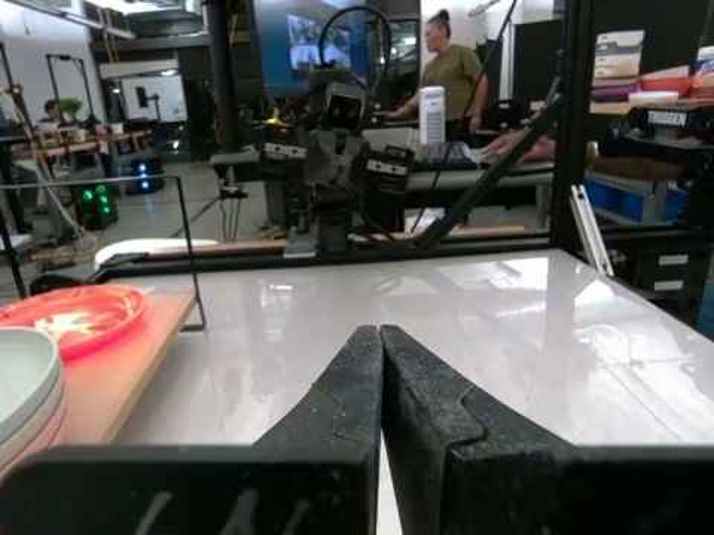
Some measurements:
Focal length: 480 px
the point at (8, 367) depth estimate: 0.288 m
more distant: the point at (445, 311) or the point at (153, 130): the point at (153, 130)
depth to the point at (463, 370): 0.444 m
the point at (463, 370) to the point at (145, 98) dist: 4.660 m
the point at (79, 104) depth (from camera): 4.127 m
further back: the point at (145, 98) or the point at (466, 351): the point at (145, 98)
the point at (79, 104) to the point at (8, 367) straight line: 4.683 m
